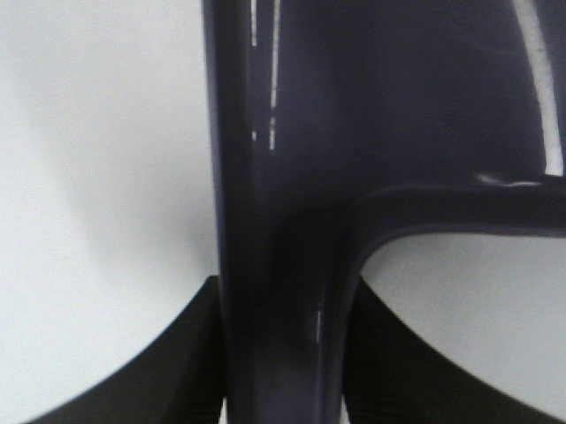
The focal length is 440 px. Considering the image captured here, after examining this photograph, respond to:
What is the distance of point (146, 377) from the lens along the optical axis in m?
0.07

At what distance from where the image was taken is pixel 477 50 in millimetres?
119

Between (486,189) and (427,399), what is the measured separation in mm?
80

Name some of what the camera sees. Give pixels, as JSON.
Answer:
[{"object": "handle", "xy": [279, 292]}]

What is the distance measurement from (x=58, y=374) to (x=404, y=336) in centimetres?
13.8

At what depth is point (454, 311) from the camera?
0.423 ft

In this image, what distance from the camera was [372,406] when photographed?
0.09m

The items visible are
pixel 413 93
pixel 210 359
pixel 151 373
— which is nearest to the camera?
pixel 151 373

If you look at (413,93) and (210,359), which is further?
(413,93)

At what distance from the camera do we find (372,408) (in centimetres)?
8.6

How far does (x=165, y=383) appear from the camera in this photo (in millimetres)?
70

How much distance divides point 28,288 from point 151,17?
0.10 meters

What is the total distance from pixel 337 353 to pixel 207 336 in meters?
0.06

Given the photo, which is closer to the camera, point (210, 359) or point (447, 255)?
point (210, 359)

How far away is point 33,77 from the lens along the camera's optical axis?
0.404 ft

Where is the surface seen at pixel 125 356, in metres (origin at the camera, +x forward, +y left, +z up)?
(0.155, 0.055, -0.058)

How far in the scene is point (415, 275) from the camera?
128 mm

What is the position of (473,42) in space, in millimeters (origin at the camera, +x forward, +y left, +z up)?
(119, -52, 40)
